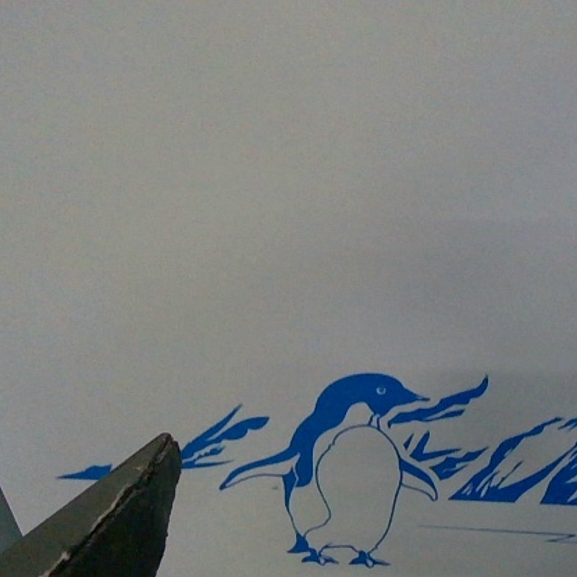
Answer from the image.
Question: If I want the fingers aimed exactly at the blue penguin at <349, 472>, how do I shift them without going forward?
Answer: left by 0.9 centimetres / down by 11.7 centimetres

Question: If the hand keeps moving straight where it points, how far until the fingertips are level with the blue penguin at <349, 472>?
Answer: 12.1 centimetres

